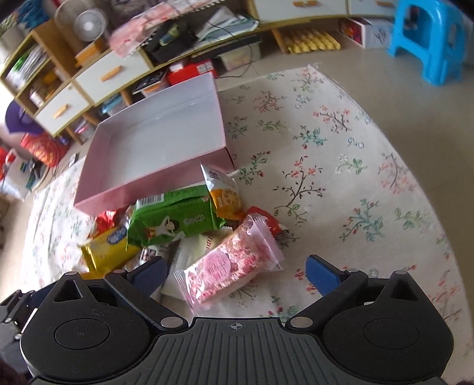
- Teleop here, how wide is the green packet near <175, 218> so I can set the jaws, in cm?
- 4.9 cm, roughly.
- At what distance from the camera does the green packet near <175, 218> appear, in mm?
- Roughly 204 mm from the viewpoint.
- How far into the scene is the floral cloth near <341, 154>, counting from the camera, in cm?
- Roughly 23.9 cm.
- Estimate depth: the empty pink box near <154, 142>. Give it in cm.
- Maybe 34.2 cm.
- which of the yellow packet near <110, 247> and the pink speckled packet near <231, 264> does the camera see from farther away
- That's the yellow packet.
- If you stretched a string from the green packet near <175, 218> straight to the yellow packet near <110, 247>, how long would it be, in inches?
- My estimate is 4.0 in.
